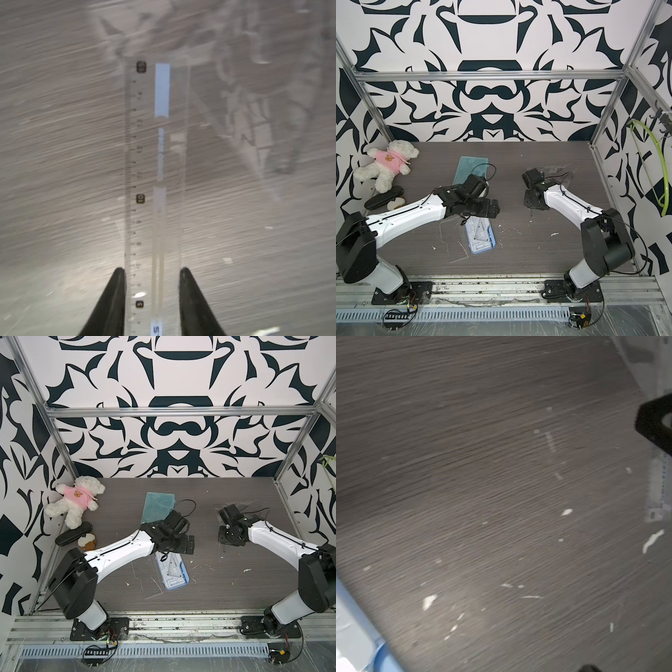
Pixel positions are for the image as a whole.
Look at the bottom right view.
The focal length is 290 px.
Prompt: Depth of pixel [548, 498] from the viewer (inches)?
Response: 10.2 in.

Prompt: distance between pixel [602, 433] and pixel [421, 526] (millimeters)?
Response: 186 mm.

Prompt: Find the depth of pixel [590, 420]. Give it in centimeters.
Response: 28.6 cm.

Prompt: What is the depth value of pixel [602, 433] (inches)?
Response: 11.6 in.

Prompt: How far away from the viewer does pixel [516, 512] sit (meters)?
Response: 0.240 m.

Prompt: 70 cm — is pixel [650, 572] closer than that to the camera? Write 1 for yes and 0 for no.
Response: 1

